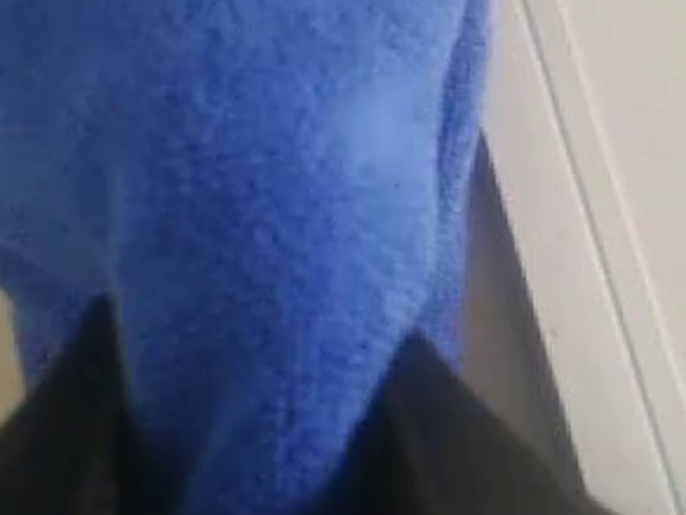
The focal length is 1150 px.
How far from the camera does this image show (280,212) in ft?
0.322

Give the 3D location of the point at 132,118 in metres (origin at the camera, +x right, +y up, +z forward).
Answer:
(-0.019, 0.012, 0.102)

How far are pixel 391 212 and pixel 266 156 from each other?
0.013m

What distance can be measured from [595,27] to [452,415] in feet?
0.283

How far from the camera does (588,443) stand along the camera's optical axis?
0.512 ft

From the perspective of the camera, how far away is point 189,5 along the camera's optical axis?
10.0cm

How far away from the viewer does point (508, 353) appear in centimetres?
15.8

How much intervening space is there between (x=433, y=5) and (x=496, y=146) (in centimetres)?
5.6

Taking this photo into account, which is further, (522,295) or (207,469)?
(522,295)

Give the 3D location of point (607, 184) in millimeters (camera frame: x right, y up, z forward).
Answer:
(36, 10, 163)

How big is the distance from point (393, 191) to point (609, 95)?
0.072 metres

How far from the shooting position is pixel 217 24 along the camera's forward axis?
100mm

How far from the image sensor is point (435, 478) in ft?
0.291

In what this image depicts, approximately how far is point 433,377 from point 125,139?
35 mm

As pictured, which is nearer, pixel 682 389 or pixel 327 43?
pixel 327 43

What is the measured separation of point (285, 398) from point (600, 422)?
0.071 m

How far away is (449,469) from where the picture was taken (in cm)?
9.1

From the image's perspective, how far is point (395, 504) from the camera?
0.093m

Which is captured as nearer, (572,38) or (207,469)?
(207,469)

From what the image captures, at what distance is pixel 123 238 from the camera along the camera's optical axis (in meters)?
0.103

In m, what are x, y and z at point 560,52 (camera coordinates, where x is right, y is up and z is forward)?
(0.031, 0.029, 0.167)
